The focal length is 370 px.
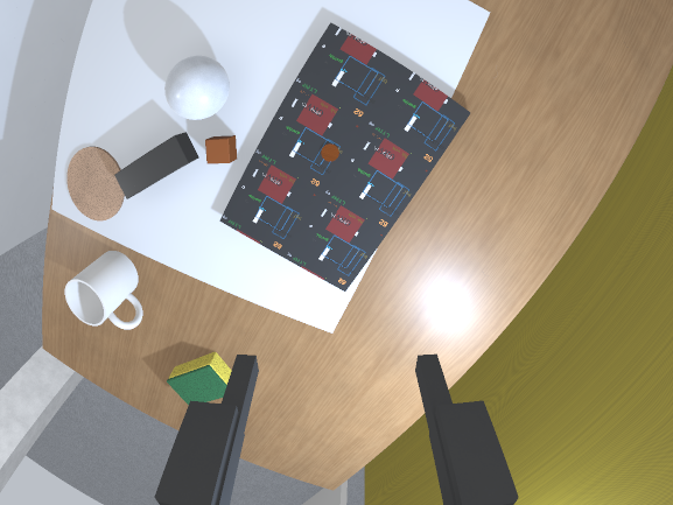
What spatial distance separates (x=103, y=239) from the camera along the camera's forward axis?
1.442 ft

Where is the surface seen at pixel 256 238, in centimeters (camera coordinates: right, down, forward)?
(-9.2, -1.6, 41.4)

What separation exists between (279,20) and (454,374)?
512 millimetres

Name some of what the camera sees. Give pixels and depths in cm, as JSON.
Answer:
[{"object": "block", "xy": [221, 149], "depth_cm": 35.9}, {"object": "sponge", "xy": [201, 378], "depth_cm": 48.2}, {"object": "mug", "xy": [109, 286], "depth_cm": 39.5}, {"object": "coin", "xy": [330, 152], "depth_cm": 36.8}, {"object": "ball", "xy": [197, 88], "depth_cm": 29.8}, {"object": "book", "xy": [370, 166], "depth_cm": 37.4}]

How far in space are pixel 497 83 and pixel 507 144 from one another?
2.70 inches

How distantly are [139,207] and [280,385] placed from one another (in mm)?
324

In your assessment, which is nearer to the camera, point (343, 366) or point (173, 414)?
point (343, 366)

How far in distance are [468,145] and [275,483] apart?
2578mm

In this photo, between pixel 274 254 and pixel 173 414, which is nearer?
pixel 274 254

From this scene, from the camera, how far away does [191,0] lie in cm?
31.4

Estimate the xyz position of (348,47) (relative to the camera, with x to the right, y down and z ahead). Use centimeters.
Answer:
(1.2, -20.2, 32.4)

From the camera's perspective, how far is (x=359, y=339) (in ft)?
1.582

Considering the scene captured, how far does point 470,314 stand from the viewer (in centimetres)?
45.9

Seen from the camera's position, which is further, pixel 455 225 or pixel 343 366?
pixel 343 366

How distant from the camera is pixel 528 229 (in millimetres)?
407

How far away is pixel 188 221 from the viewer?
1.384ft

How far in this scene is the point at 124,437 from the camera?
7.034 feet

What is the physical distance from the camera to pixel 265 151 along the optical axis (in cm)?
37.2
